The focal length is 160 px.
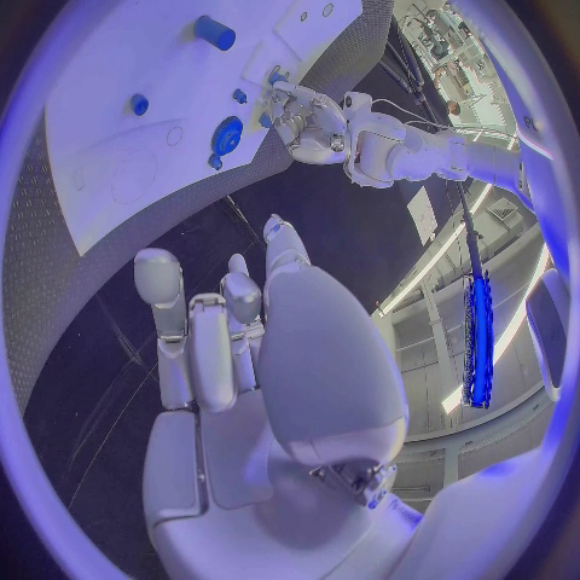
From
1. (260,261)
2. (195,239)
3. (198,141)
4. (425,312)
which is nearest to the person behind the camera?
(198,141)

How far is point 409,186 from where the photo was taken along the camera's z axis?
2.862 feet

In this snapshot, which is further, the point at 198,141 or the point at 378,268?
the point at 378,268

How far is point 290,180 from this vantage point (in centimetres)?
90.7

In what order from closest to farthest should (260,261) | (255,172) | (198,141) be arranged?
1. (198,141)
2. (255,172)
3. (260,261)

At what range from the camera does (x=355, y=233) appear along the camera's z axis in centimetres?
99.4

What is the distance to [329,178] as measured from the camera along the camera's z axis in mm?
899

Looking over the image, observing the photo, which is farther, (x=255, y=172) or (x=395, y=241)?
(x=395, y=241)

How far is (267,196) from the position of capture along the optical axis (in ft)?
3.062

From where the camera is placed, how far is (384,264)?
1039 millimetres

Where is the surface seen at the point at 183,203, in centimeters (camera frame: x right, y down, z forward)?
(-20.0, -13.5, 26.4)

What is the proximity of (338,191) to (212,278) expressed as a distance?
849 mm

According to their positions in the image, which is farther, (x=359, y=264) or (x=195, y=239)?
(x=359, y=264)

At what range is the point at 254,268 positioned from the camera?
903 millimetres

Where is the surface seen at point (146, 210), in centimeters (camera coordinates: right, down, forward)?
(-21.2, -9.7, 18.4)

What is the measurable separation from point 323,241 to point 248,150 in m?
0.770

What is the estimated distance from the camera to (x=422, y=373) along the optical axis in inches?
79.34

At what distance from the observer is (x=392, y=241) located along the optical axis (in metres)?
0.990

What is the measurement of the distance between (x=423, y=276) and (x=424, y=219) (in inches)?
57.79

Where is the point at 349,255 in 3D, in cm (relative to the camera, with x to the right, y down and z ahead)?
(43.4, -18.5, 103.8)

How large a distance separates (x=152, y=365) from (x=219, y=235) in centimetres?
59.5

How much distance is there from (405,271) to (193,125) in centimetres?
135.9

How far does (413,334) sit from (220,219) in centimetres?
310.2
